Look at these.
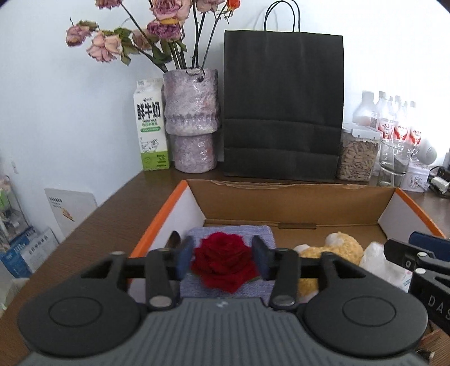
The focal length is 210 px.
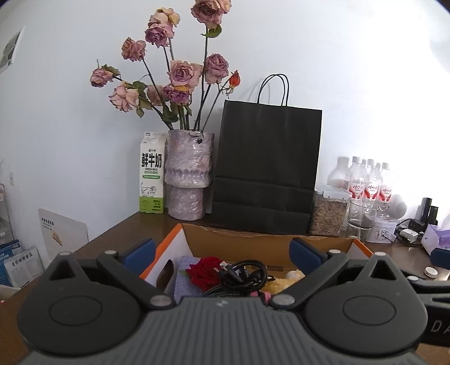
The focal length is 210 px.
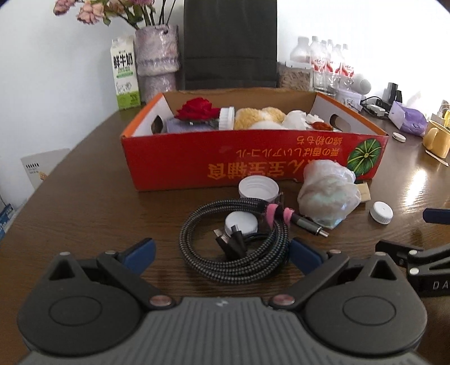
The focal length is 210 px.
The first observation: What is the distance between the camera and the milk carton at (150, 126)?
roughly 48.4 centimeters
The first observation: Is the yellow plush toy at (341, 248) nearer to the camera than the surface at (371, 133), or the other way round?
the yellow plush toy at (341, 248)
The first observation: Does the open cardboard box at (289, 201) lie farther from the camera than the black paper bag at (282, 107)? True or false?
false
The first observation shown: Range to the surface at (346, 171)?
roughly 43.1 centimeters
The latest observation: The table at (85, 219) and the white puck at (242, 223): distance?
roughly 17.9 centimeters
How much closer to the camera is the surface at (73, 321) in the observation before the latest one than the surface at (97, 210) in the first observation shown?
32.1 centimeters
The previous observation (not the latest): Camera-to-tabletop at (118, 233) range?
roughly 44.5 centimeters
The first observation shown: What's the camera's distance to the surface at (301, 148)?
roughly 42.4 centimeters
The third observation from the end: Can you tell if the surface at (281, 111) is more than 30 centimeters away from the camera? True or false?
true
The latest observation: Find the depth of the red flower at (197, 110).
roughly 26.2 centimeters
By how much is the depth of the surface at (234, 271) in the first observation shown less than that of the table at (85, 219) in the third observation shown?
6.1 centimeters
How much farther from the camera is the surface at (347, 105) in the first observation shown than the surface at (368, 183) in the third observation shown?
21.4 centimeters
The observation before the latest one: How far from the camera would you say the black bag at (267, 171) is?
roughly 51.6 centimeters
